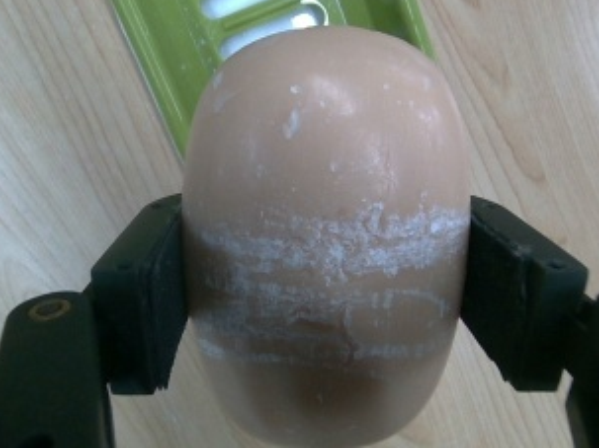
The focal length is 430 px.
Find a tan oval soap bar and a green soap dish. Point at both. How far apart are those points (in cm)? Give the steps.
Tan oval soap bar: pixel (327, 198), depth ≈ 6.6 cm
Green soap dish: pixel (192, 16), depth ≈ 14.5 cm
Offset in the image plane ≈ 7.5 cm
Depth offset = 14.5 - 6.6 = 7.9 cm
Distance = √(offset in the image plane² + depth offset²) = √(7.5² + 7.9²) = 10.9 cm
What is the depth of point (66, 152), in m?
0.170
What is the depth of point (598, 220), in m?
0.194
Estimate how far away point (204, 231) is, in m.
0.075
